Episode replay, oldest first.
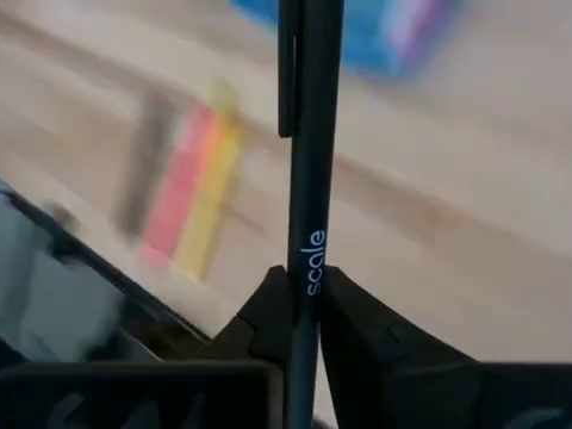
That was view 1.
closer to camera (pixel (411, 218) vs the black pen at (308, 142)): The black pen at (308, 142).
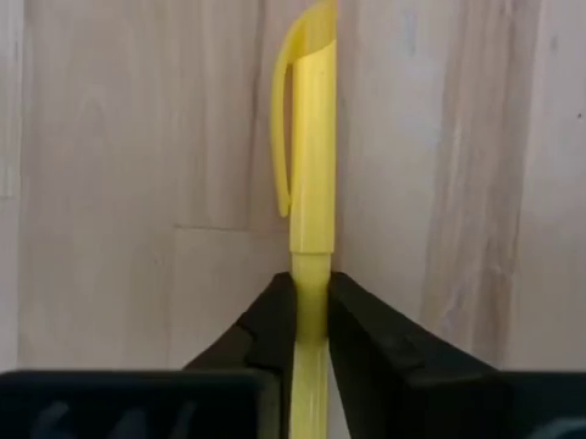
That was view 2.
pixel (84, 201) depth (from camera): 8.7cm.
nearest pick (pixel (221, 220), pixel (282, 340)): Pixel (282, 340).
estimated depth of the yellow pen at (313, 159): 9.2cm.
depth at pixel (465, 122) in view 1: 22.3cm.
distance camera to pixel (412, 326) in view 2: 7.4cm.
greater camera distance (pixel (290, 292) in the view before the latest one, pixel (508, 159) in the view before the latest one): Pixel (508, 159) in the view before the latest one.
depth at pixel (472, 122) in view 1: 22.2cm.
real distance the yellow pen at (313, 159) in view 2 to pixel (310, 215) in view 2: 1.3cm.
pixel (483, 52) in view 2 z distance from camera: 8.5cm.
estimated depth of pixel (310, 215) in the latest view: 9.4cm.
